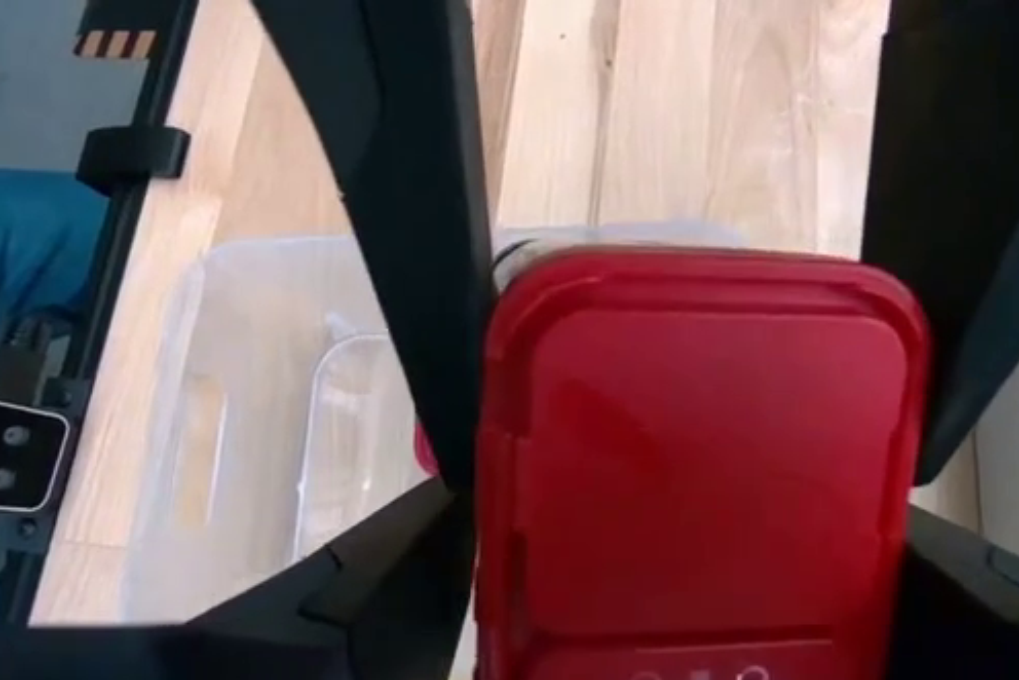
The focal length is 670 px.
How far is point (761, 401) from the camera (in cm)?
6.5
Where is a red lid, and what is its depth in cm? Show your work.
Pixel: (703, 393)
Edges: (479, 492), (906, 498)
Size in the image = √((906 − 479)² + (498 − 492)²) = 427 px
Real size ≈ 4.4 cm
Distance from the camera = focal length × real size ÷ size in the image = 670 × 4.4 ÷ 427 = 6.9 cm
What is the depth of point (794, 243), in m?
0.285
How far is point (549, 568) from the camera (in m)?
0.067
